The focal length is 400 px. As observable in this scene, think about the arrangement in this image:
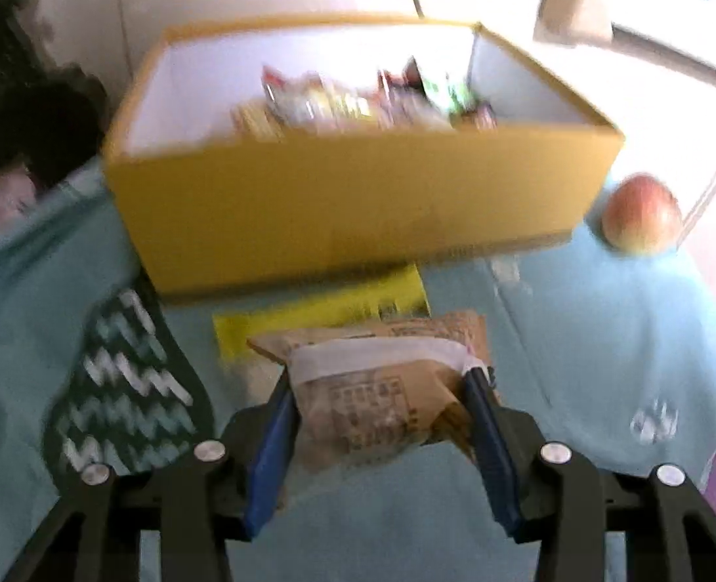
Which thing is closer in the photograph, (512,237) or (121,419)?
(121,419)

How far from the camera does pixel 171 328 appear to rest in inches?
9.43

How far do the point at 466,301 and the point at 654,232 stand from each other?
18.2cm

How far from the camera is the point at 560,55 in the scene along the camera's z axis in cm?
42.0

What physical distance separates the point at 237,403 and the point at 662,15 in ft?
2.202

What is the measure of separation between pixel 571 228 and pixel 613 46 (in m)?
0.345

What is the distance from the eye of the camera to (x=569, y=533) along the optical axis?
49mm

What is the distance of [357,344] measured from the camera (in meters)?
0.105

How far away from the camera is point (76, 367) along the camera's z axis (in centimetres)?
20.3

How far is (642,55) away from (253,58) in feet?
1.766

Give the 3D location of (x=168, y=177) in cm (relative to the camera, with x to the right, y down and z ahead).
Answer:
(-8.8, -5.1, 16.7)

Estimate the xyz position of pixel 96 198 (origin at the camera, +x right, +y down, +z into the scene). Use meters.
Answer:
(-0.214, -0.072, 0.274)

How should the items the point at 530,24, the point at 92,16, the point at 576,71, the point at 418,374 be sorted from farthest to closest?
the point at 576,71 → the point at 530,24 → the point at 92,16 → the point at 418,374

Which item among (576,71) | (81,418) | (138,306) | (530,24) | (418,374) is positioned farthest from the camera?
(576,71)

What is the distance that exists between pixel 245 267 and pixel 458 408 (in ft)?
0.556

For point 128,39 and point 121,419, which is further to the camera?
point 128,39

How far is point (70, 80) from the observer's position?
0.252 m

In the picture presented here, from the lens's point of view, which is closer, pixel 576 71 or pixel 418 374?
pixel 418 374

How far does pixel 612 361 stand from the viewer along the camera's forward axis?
0.804 feet

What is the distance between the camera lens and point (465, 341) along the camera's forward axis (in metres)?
0.117

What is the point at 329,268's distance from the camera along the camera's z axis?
255mm

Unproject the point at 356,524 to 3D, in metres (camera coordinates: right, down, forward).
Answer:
(-0.002, 0.119, 0.181)

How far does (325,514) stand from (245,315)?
0.410 feet
